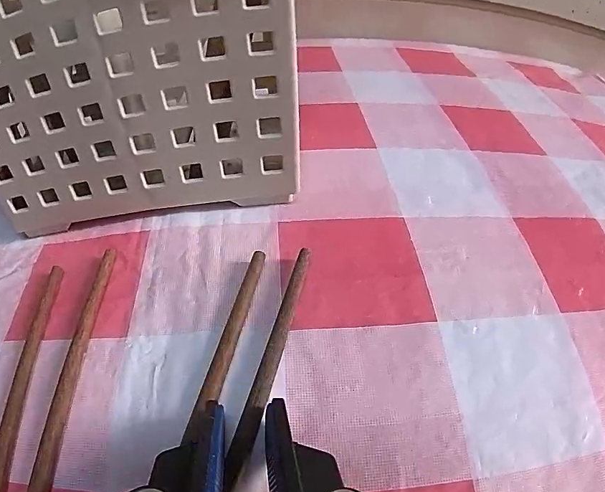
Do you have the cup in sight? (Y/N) N
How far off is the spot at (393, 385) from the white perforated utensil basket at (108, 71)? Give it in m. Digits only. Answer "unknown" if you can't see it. 0.149
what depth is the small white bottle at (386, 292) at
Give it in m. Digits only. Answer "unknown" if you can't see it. unknown
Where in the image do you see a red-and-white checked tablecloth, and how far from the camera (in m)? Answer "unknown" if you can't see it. (488, 279), 0.171 m
